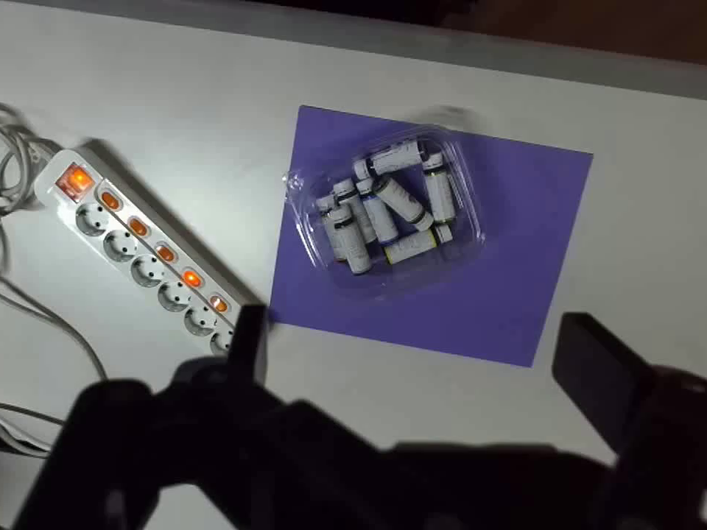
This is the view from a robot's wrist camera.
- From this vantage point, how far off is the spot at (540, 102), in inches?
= 23.5
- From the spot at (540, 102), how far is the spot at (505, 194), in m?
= 0.103
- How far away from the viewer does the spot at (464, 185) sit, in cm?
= 61.0
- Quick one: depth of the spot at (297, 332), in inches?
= 26.4
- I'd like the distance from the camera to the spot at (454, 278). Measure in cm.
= 65.1
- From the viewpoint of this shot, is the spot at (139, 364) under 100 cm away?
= Yes
